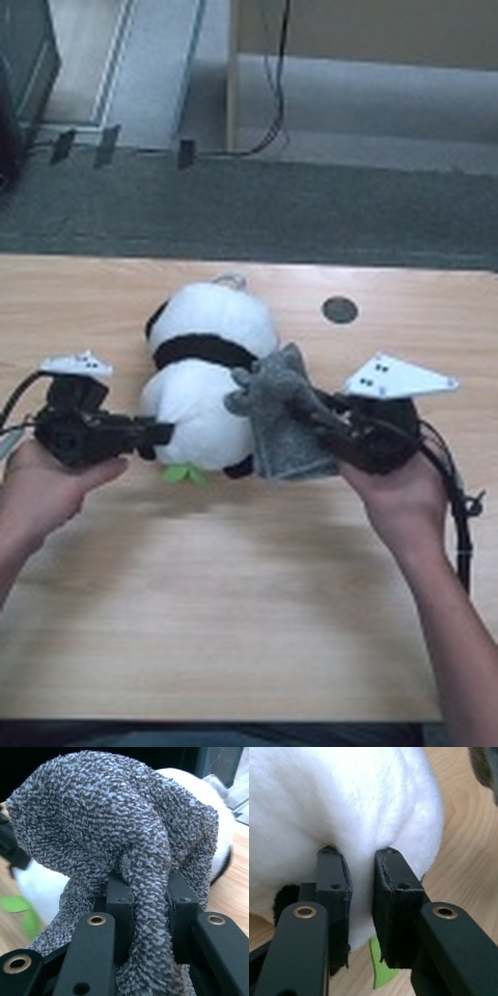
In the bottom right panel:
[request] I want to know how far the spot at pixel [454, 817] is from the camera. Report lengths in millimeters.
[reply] 342 millimeters.
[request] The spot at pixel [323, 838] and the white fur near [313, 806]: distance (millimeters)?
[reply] 12 millimeters.
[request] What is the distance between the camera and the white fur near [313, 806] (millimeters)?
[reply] 92 millimeters.
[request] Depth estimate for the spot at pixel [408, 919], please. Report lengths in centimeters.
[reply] 8.4 centimeters.
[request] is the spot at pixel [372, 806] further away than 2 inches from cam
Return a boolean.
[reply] True
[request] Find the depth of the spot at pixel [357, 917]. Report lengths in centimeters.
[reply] 11.0 centimeters.
